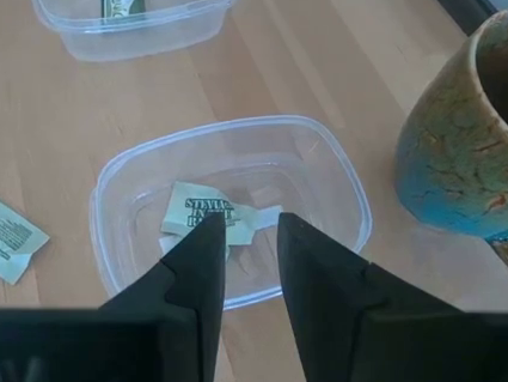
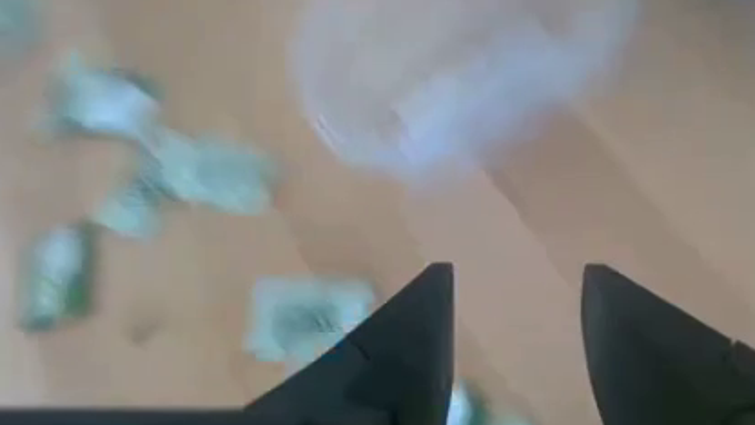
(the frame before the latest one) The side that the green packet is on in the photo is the left.
